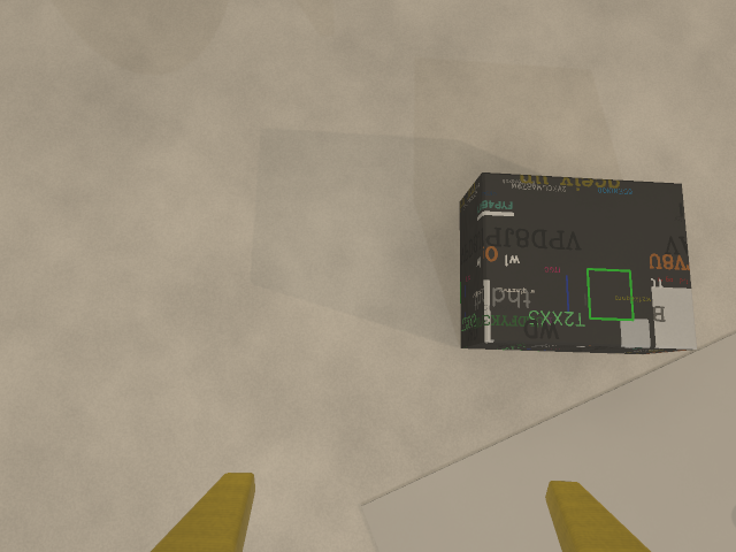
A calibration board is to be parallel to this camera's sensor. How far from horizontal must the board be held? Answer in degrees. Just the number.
12

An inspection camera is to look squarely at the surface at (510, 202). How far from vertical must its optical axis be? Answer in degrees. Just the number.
0

